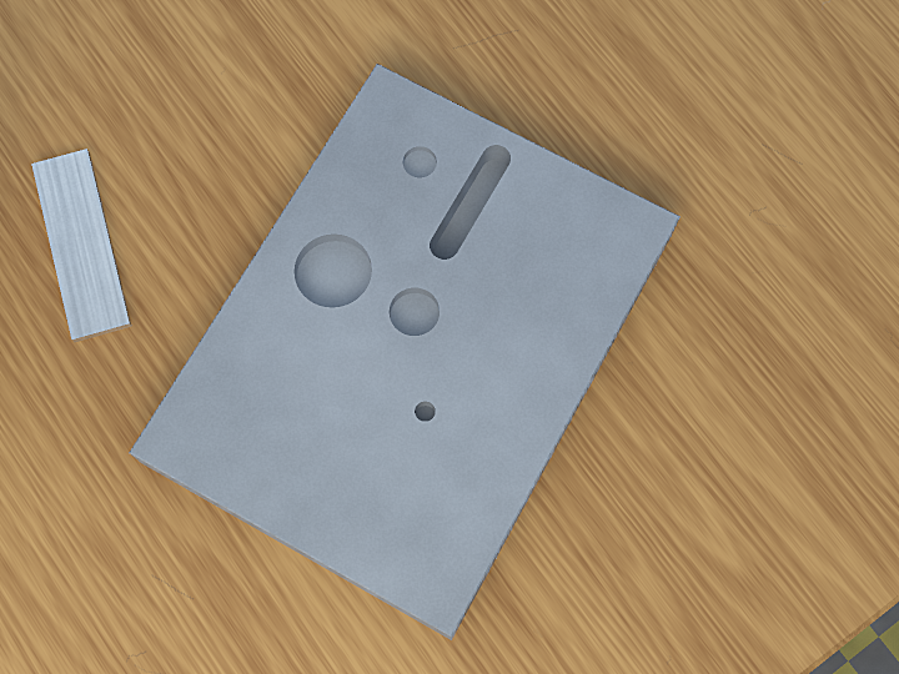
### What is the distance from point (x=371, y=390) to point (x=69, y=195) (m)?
0.130

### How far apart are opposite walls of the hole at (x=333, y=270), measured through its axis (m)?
0.026

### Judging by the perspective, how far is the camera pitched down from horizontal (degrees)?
74

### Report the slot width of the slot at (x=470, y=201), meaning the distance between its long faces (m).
0.010

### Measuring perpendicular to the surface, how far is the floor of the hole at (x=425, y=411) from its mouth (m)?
0.006

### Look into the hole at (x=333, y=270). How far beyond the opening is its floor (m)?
0.007

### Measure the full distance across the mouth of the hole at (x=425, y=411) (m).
0.007

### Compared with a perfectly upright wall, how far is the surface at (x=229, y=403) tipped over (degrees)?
90

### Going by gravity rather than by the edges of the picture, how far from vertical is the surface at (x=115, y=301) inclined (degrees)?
89

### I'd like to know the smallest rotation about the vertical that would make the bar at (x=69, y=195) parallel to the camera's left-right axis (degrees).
73

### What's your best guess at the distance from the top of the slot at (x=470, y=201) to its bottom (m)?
0.012

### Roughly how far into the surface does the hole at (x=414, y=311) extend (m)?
0.006

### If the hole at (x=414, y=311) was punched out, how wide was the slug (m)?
0.016

